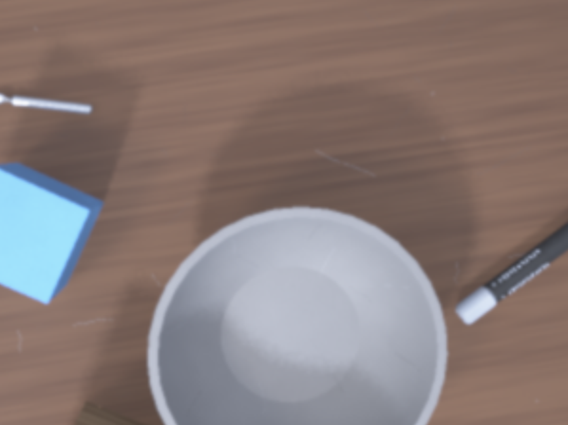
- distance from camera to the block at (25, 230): 23.6 cm
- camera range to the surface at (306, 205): 27.5 cm
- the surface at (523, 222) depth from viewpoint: 28.3 cm
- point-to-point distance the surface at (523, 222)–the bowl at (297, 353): 9.5 cm
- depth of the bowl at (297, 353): 27.6 cm
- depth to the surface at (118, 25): 26.4 cm
